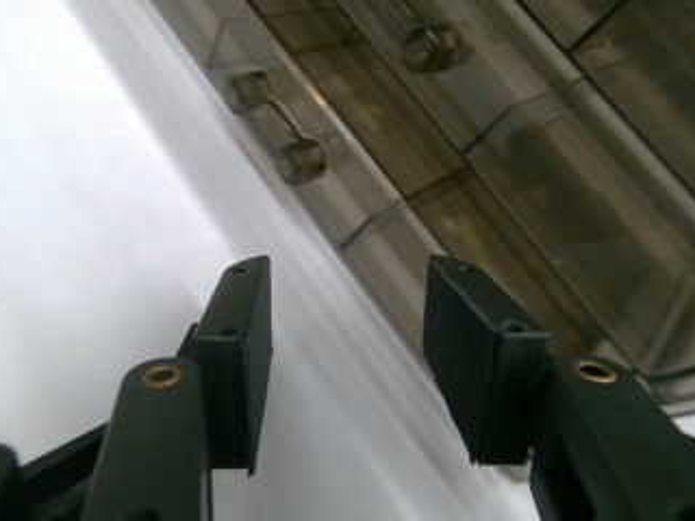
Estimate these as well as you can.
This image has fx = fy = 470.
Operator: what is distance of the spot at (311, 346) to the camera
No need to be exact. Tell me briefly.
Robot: 0.12 m or so.
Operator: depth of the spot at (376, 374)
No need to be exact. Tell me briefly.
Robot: Somewhere near 0.13 m.
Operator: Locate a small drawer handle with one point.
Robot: (276, 124)
